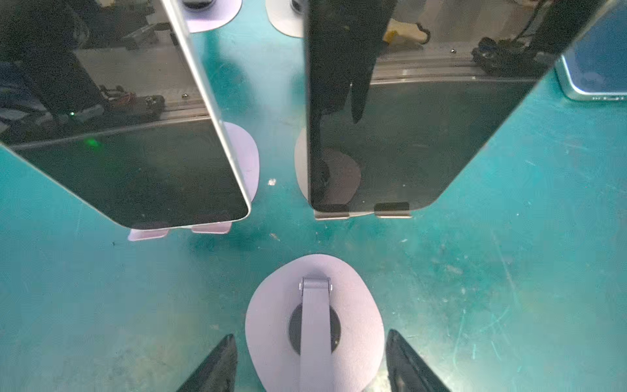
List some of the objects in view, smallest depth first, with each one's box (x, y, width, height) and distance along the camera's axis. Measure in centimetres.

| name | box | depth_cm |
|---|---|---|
| purple metal tablet stand | [245, 254, 140, 138] | 12.2 |
| purple metal tablet stand | [128, 122, 132, 119] | 16.9 |

